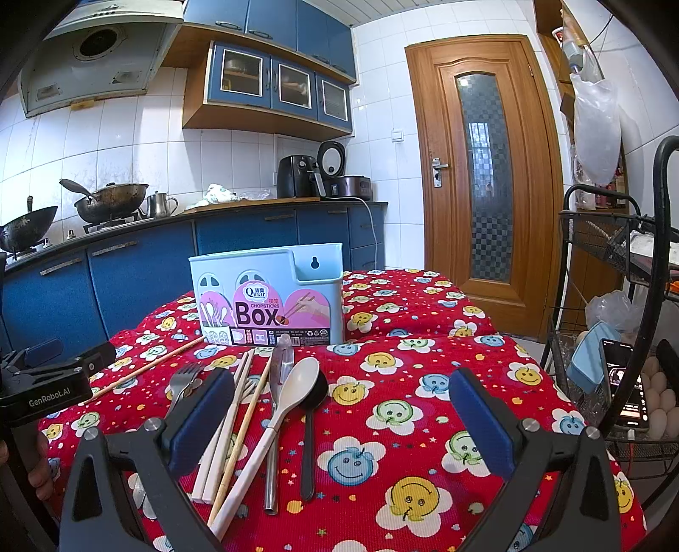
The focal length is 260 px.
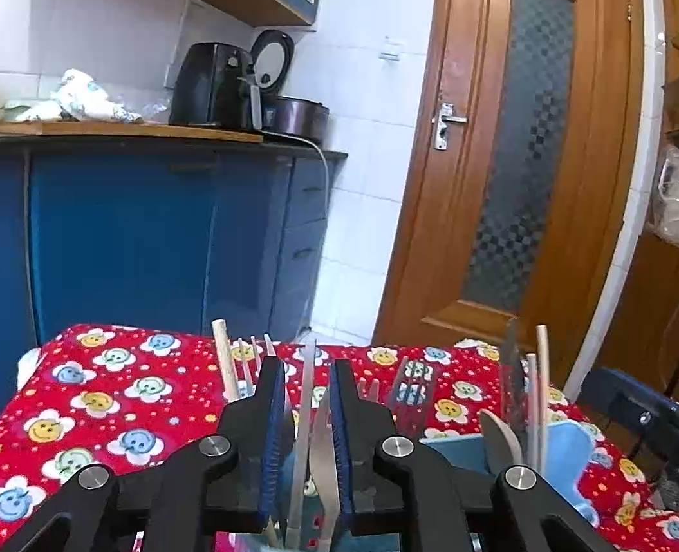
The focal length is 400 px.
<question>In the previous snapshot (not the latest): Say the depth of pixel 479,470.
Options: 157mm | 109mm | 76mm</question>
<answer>109mm</answer>
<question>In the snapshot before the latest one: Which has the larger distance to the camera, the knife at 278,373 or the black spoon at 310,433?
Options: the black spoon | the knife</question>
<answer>the knife</answer>
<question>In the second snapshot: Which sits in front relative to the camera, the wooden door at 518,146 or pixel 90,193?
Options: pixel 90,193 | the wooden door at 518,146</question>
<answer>pixel 90,193</answer>
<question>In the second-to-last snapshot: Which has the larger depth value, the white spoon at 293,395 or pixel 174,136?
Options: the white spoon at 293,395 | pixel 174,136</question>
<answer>pixel 174,136</answer>
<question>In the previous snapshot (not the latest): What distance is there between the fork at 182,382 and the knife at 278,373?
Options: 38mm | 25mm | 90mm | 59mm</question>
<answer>90mm</answer>
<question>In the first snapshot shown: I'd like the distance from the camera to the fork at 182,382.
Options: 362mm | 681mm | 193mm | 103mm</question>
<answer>193mm</answer>
